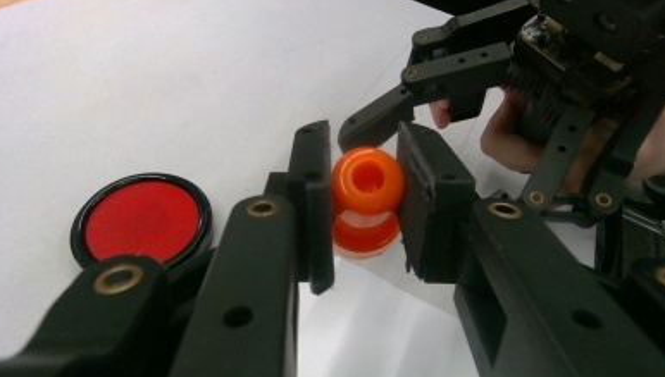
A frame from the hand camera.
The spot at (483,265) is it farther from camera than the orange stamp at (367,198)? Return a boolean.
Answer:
false
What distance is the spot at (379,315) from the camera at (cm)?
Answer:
19.8cm
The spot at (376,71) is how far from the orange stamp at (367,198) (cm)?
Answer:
26.6cm
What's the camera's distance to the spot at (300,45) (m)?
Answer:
0.351m
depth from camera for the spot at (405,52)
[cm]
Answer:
37.3cm
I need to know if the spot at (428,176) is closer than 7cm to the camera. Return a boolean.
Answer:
false
